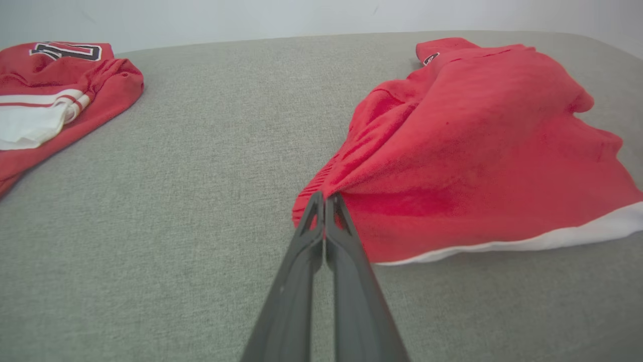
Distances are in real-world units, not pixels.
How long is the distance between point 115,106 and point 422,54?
331 millimetres

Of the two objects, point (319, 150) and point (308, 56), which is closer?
point (319, 150)

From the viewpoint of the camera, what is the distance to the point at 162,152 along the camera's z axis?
0.664 ft

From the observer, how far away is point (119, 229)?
16.4 centimetres

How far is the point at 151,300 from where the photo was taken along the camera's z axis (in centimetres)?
14.3

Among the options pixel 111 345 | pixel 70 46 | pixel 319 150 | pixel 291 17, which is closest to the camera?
pixel 111 345

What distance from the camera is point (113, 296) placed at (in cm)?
14.3

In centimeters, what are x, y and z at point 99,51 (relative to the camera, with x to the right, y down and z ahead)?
(-24.9, -15.9, 26.0)

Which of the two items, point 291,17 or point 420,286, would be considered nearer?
point 420,286

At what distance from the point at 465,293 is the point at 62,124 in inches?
13.93

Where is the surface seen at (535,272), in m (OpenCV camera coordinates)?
(0.148, 0.055, 0.161)

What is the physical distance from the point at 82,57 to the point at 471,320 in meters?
0.432

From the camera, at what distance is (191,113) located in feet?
0.762

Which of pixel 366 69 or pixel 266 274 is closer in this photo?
pixel 266 274

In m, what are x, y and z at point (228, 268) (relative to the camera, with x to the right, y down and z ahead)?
(-0.058, 0.048, 0.153)

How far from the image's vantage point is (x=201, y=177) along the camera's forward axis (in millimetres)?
188

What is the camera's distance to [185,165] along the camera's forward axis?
0.637ft

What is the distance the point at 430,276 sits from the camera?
0.508 ft

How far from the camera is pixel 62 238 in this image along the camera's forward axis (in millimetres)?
159

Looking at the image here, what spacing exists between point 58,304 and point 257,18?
1.859 ft

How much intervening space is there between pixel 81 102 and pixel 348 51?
0.301 m

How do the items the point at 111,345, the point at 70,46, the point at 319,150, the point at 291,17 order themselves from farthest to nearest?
the point at 291,17, the point at 70,46, the point at 319,150, the point at 111,345

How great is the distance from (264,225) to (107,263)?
0.103 m
